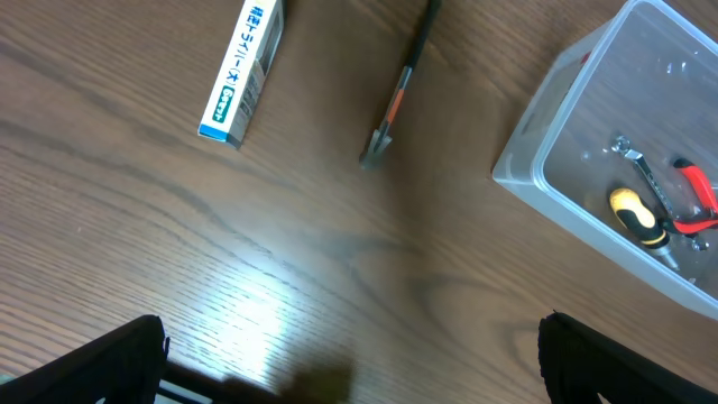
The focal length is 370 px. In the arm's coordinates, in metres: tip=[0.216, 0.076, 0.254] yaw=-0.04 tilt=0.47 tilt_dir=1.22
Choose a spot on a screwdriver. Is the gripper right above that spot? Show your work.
Screwdriver: pixel (634, 214)
Where the gripper would land: (318, 235)
Gap right in the picture ≈ 0.330 m
Gap up in the picture ≈ 0.023 m
Picture right, in the arm's axes = (cos(yaw), sin(yaw)) = (cos(-0.04), sin(-0.04)) = (0.999, -0.040)
Picture up, in the arm's axes = (-sin(yaw), cos(yaw)) = (0.040, 0.999)
Move = gap right × picture right + gap up × picture up = 0.330 × (0.999, -0.040) + 0.023 × (0.040, 0.999) = (0.331, 0.010) m
Target = tip + move = (0.216, 0.076) + (0.331, 0.010) = (0.547, 0.086) m
Distance to move = √(0.331² + 0.010²) = 0.331 m
Lined up (within 0.02 m)? 0.331 ≥ 0.02, so no
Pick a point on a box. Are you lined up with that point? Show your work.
Box: pixel (260, 23)
Where the gripper would land: (318, 235)
Gap right in the picture ≈ -0.048 m
Gap up in the picture ≈ 0.167 m
Picture right, in the arm's axes = (cos(yaw), sin(yaw)) = (cos(-0.04), sin(-0.04)) = (0.999, -0.040)
Picture up, in the arm's axes = (-sin(yaw), cos(yaw)) = (0.040, 0.999)
Move = gap right × picture right + gap up × picture up = -0.048 × (0.999, -0.040) + 0.167 × (0.040, 0.999) = (-0.041, 0.169) m
Target = tip + move = (0.216, 0.076) + (-0.041, 0.169) = (0.175, 0.245) m
Distance to move = √((-0.041)² + 0.169²) = 0.174 m
Lined up (within 0.02 m)? 0.174 ≥ 0.02, so no
